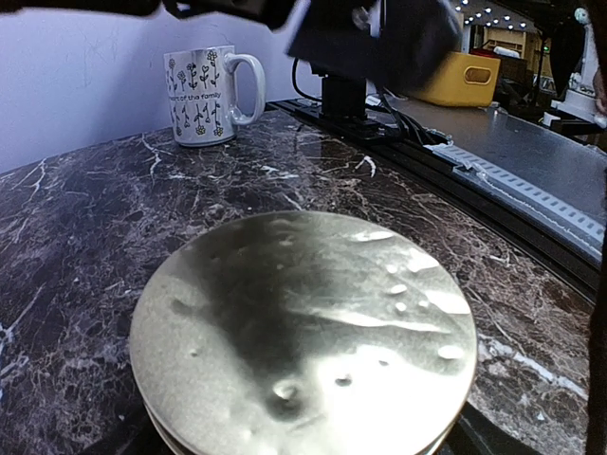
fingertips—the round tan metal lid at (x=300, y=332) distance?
0.041 metres
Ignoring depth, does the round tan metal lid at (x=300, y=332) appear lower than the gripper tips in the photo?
no
